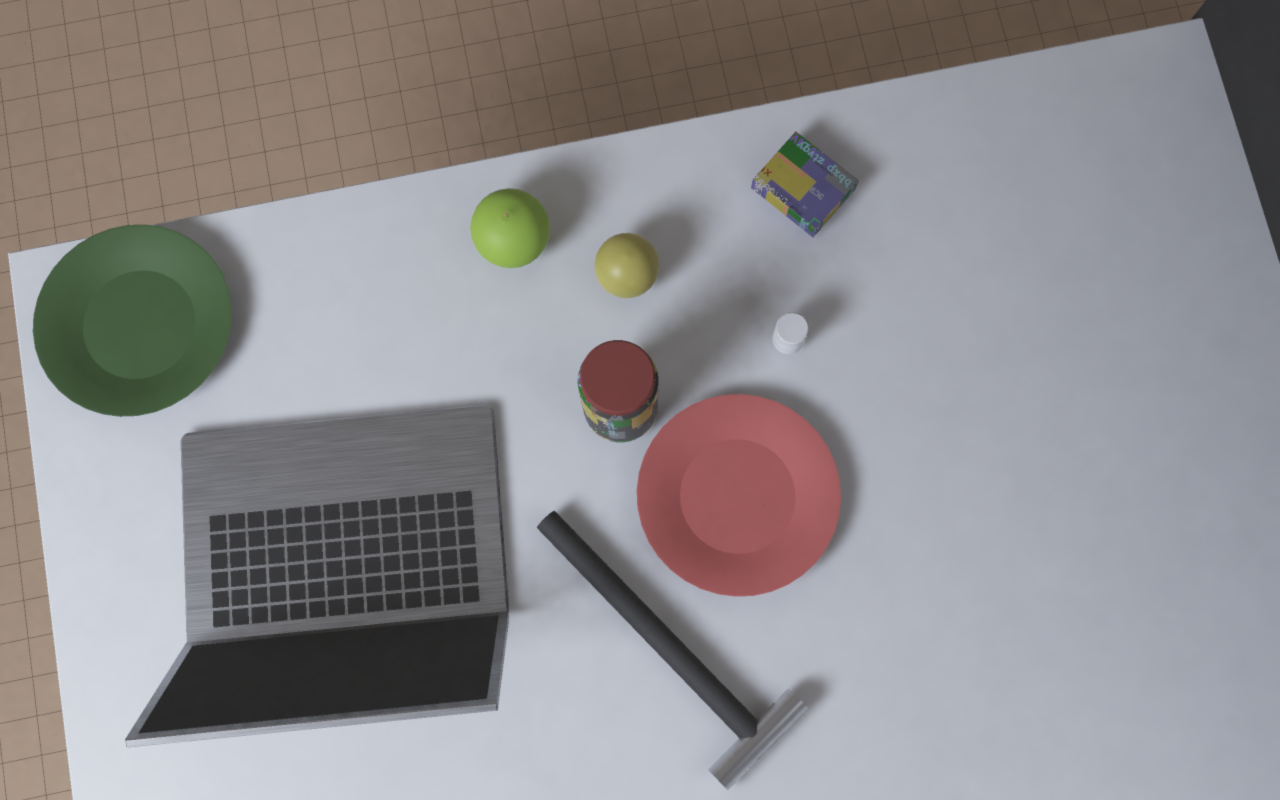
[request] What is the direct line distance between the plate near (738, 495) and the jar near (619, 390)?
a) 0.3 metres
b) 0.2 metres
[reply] b) 0.2 metres
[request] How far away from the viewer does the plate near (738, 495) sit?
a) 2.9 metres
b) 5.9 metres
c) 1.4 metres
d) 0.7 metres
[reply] c) 1.4 metres
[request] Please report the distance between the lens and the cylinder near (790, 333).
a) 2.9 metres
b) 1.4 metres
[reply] b) 1.4 metres
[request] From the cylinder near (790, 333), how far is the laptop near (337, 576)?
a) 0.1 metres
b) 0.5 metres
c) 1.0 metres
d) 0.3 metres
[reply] b) 0.5 metres
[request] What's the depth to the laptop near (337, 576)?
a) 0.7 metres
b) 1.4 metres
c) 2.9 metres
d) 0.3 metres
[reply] b) 1.4 metres
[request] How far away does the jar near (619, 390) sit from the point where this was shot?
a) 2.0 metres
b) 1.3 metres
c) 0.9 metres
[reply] b) 1.3 metres
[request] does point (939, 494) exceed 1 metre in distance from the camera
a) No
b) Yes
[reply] b) Yes
